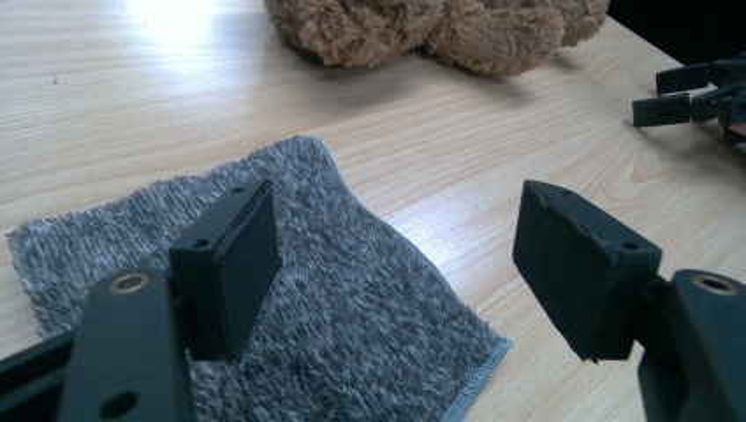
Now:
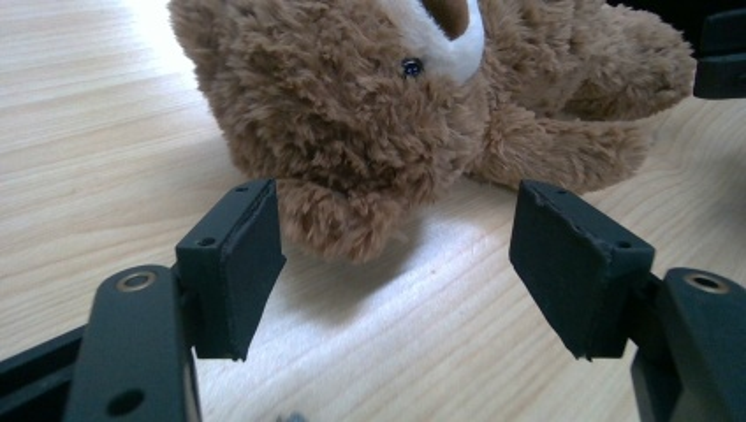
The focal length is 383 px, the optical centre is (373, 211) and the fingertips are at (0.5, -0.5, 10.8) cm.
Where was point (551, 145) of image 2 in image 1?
[494, 25]
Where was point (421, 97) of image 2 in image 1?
out of view
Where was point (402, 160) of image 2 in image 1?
out of view
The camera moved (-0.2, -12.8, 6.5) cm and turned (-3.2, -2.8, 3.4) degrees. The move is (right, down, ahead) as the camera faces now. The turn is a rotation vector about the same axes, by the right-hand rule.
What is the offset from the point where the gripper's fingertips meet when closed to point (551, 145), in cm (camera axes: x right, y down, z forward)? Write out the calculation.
In image 1: (494, 25)
Lens distortion: small
Without the rotation = (494, 25) rotated by (3.2, 2.8, -3.4) degrees = (506, -13)
Parallax in y = -13 - 145 = -158 px
Pixels from centre = -13 - 211 = -224 px
Depth = (focal length × move down - pixels from centre × move ahead) / parallax = (383 × (-12.8) - (-224) × 6.5) / (-158) = (-4902.4 - (-1456)) / (-158) = -3446.4 / (-158) = 21.8 cm
Right of the camera = (x - centre x) × depth / focal length = (551 - 373) × 21.8 / 383 = 10.1 cm
Down from the camera = (y - centre y) × depth / focal length = (145 - 211) × 21.8 / 383 = -3.8 cm
From the fingertips = (right, down, depth) - fingertips = (10.1, -3.8, 21.8) - (0.5, -0.5, 10.8) = (9.6, -3.3, 11.0) cm
Between the fingers? no
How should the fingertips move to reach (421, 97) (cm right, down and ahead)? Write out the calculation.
In image 1: out of view, so can't triangulate
Depth by eye ≈ 15.3 cm
Right of the camera = (x - centre x) × depth / focal length = (421 - 373) × 15.3 / 383 = 1.9 cm
Down from the camera = (y - centre y) × depth / focal length = (97 - 211) × 15.3 / 383 = -4.6 cm
From the fingertips = (right, down, depth) - fingertips = (1.9, -4.6, 15.3) - (0.5, -0.5, 10.8) = (1.4, -4.1, 4.5) cm
Between the fingers? no
